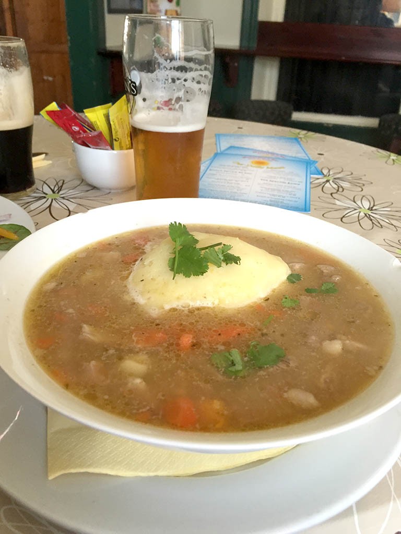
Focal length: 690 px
the pint glass of lager at pixel (168, 100) width = 7.2 cm
the pint glass of lager at pixel (168, 100) overall length = 16.5 cm
direct distance the yellow paper napkin at pixel (130, 453)–the fresh cilantro sprig at pixel (249, 360) = 9.6 cm
which farther the yellow paper napkin at pixel (130, 453) vs the white ceramic bowl at pixel (106, 167) = The white ceramic bowl
camera-nearest of the fresh cilantro sprig at pixel (249, 360) and the pint glass of lager at pixel (168, 100) = The fresh cilantro sprig
